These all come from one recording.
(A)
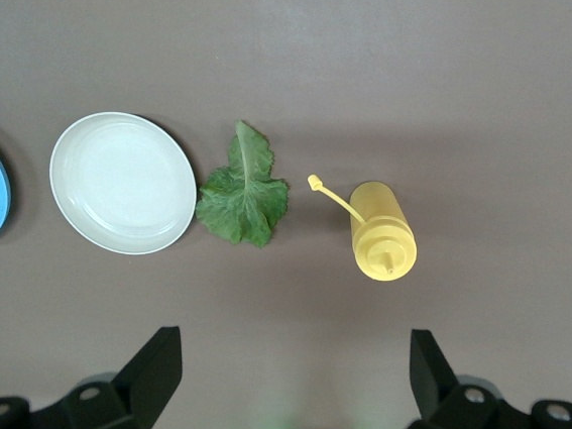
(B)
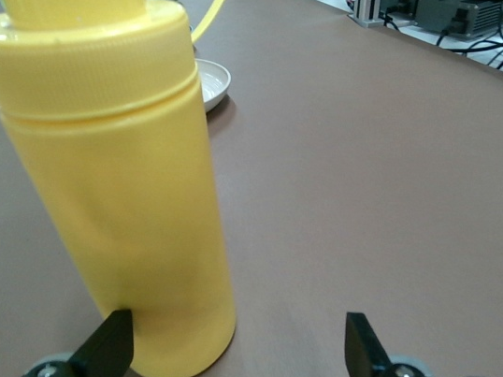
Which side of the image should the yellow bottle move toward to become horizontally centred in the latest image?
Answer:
right
